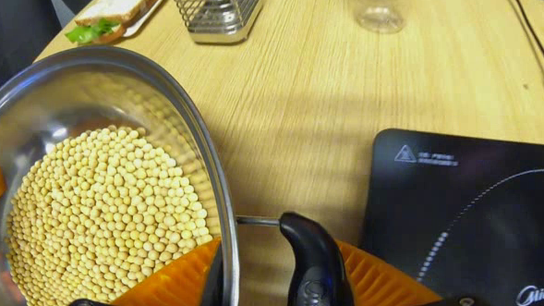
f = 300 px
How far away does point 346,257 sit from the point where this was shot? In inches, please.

about 4.6 in

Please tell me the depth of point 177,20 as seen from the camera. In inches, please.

about 14.1 in

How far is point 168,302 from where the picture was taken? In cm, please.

about 8.3 cm

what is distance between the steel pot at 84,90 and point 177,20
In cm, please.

about 23.5 cm

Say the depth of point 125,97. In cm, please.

about 17.7 cm

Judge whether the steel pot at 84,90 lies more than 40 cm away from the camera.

nope

